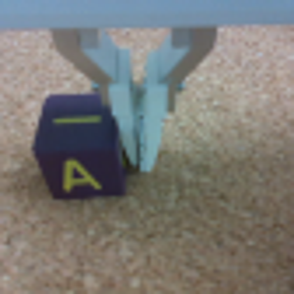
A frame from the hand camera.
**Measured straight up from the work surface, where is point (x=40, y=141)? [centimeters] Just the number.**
3.5

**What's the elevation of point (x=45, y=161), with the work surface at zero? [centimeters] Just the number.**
2.9

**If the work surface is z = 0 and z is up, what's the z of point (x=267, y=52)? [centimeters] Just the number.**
0.0

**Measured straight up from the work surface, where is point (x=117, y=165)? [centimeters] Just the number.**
2.2

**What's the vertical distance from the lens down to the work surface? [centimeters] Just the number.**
14.6

